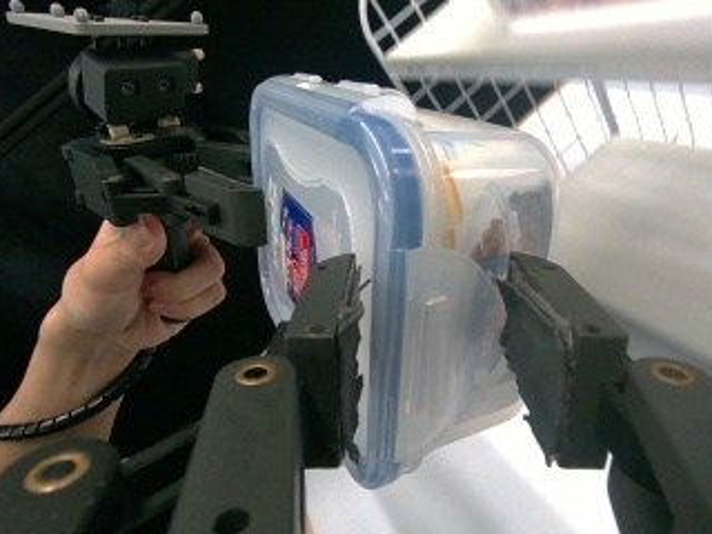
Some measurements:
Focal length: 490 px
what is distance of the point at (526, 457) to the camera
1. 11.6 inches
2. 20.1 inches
1.
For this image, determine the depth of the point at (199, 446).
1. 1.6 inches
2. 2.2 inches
2.
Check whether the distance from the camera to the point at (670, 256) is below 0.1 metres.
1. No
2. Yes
1.
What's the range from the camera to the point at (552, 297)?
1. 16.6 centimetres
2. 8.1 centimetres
2.
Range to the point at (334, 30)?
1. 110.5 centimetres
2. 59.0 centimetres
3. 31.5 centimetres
1.
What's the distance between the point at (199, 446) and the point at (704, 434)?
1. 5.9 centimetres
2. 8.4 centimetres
1.
